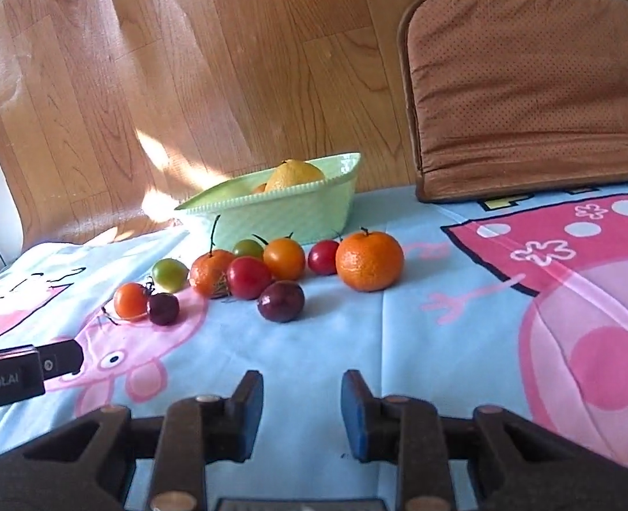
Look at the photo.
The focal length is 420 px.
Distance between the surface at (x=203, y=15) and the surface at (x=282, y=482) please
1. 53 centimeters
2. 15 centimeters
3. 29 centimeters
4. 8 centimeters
1

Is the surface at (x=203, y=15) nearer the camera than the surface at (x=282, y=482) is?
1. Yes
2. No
2

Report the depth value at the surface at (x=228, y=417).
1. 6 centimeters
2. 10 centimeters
2

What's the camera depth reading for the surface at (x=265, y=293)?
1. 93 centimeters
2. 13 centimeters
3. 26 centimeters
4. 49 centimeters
3

